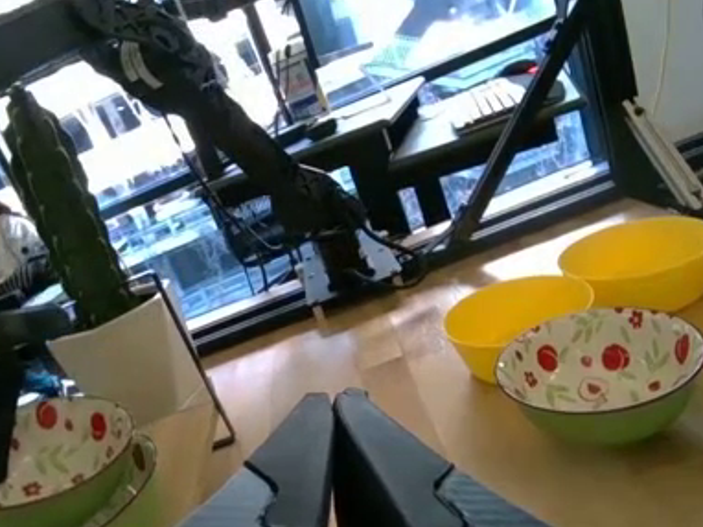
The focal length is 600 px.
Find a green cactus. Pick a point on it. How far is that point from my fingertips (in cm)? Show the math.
Where the fingertips would meet: at (331, 415), depth ≈ 11.0 cm
Green cactus: at (59, 203), depth ≈ 56.5 cm
Ahead = object depth - fingertip depth = 56.5 - 11.0 = 45.5 cm
Right of the fingertips ≈ -21.6 cm
Down from the fingertips ≈ -12.2 cm
Straight-line distance = √(ahead² + right² + down²) = √(45.5² + (-21.6)² + (-12.2)²) = 51.8 cm
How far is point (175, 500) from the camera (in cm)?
42.6
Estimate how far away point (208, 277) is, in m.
3.401
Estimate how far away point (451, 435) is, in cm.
44.0
